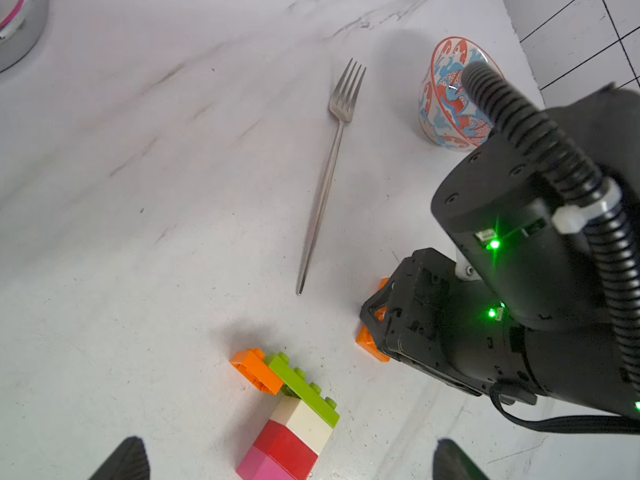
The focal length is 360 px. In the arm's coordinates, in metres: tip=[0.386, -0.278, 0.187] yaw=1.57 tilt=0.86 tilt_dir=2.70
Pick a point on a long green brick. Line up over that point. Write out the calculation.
Long green brick: at (304, 388)
Where the gripper would land: (182, 401)
Error right in the image ≈ 0.075 m
Error up in the image ≈ 0.007 m
Image right, in the arm's axes = (cos(yaw), sin(yaw)) = (cos(1.57), sin(1.57)) = (0.001, 1.000)
Image up, in the arm's axes = (-sin(yaw), cos(yaw)) = (-1.000, 0.001)
Move = error right × image right + error up × image up = 0.075 × (0.001, 1.000) + 0.007 × (-1.000, 0.001) = (-0.007, 0.075) m
Target = tip + move = (0.386, -0.278) + (-0.007, 0.075) = (0.379, -0.203) m
Length of the move = √((-0.007)² + 0.075²) = 0.075 m
Lined up before the move (within 0.02 m)? 0.075 ≥ 0.02, so no
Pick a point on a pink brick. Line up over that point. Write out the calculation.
Pink brick: at (271, 477)
Where the gripper would land: (182, 401)
Error right in the image ≈ 0.052 m
Error up in the image ≈ -0.041 m
Image right, in the arm's axes = (cos(yaw), sin(yaw)) = (cos(1.57), sin(1.57)) = (0.001, 1.000)
Image up, in the arm's axes = (-sin(yaw), cos(yaw)) = (-1.000, 0.001)
Move = error right × image right + error up × image up = 0.052 × (0.001, 1.000) + (-0.041) × (-1.000, 0.001) = (0.041, 0.052) m
Target = tip + move = (0.386, -0.278) + (0.041, 0.052) = (0.427, -0.226) m
Length of the move = √(0.041² + 0.052²) = 0.066 m
Lined up before the move (within 0.02 m)? 0.066 ≥ 0.02, so no
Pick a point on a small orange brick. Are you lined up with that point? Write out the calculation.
Small orange brick: at (255, 368)
Where the gripper would land: (182, 401)
Error right in the image ≈ 0.040 m
Error up in the image ≈ 0.019 m
Image right, in the arm's axes = (cos(yaw), sin(yaw)) = (cos(1.57), sin(1.57)) = (0.001, 1.000)
Image up, in the arm's axes = (-sin(yaw), cos(yaw)) = (-1.000, 0.001)
Move = error right × image right + error up × image up = 0.040 × (0.001, 1.000) + 0.019 × (-1.000, 0.001) = (-0.019, 0.040) m
Target = tip + move = (0.386, -0.278) + (-0.019, 0.040) = (0.367, -0.238) m
Length of the move = √((-0.019)² + 0.040²) = 0.044 m
Lined up (within 0.02 m)? 0.044 ≥ 0.02, so no
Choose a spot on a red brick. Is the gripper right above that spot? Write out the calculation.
Red brick: at (289, 450)
Where the gripper would land: (182, 401)
Error right in the image ≈ 0.065 m
Error up in the image ≈ -0.028 m
Image right, in the arm's axes = (cos(yaw), sin(yaw)) = (cos(1.57), sin(1.57)) = (0.001, 1.000)
Image up, in the arm's axes = (-sin(yaw), cos(yaw)) = (-1.000, 0.001)
Move = error right × image right + error up × image up = 0.065 × (0.001, 1.000) + (-0.028) × (-1.000, 0.001) = (0.028, 0.065) m
Target = tip + move = (0.386, -0.278) + (0.028, 0.065) = (0.414, -0.213) m
Length of the move = √(0.028² + 0.065²) = 0.071 m
Lined up (within 0.02 m)? 0.071 ≥ 0.02, so no
